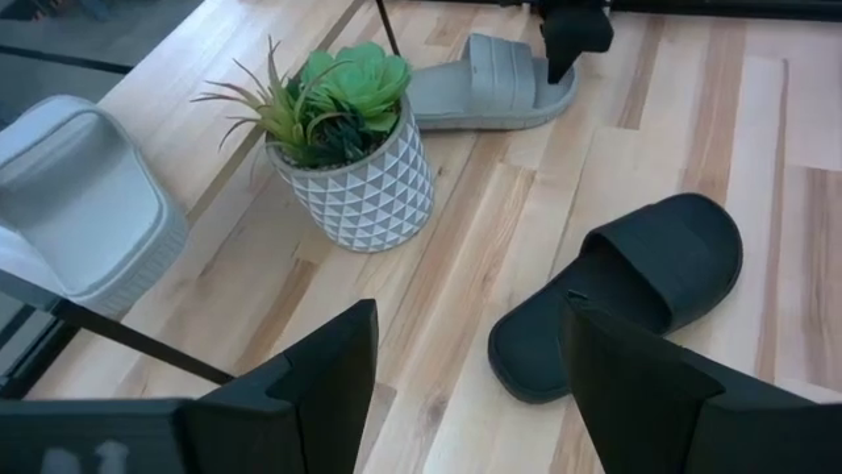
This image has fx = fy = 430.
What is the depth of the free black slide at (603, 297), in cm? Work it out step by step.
Physical span ≈ 23.2 cm
Endpoints: (490, 363), (734, 223)
Apparent span = √((734 - 490)² + (363 - 223)²) = 281 px
Distance = focal length · physical span / apparent span = 430 · 23.2 / 281 = 35.5 cm
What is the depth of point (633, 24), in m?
0.552
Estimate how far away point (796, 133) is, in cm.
41.8
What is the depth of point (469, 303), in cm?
39.1
